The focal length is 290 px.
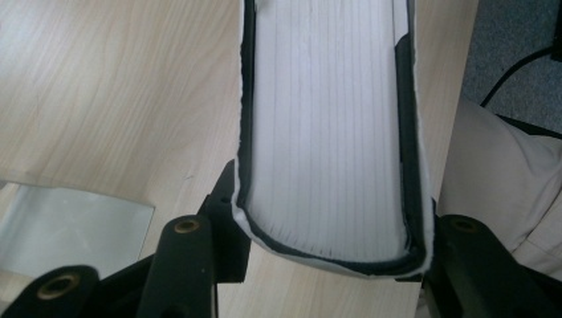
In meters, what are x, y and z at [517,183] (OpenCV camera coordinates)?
(0.266, 0.028, 0.318)

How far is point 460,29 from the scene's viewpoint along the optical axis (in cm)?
30.7

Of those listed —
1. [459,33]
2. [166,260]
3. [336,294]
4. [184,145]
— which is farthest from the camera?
[459,33]

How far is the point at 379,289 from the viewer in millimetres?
248

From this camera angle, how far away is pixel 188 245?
0.215ft

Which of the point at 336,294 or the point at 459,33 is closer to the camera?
the point at 336,294

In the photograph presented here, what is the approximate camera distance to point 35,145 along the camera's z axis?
28.4 centimetres

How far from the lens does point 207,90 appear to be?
0.29m

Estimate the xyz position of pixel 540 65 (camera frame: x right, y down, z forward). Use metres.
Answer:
(0.999, -0.357, 1.094)

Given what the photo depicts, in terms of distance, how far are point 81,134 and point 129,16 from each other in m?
0.14

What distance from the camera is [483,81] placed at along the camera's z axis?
107.6 cm

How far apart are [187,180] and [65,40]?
21.3 cm

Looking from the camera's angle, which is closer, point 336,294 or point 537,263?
point 336,294

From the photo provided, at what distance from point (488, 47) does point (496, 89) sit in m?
0.19

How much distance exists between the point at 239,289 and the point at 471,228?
22.0 cm

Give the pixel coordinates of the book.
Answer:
[328, 125]

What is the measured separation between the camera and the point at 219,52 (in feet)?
1.00

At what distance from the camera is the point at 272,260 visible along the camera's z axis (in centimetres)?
25.5
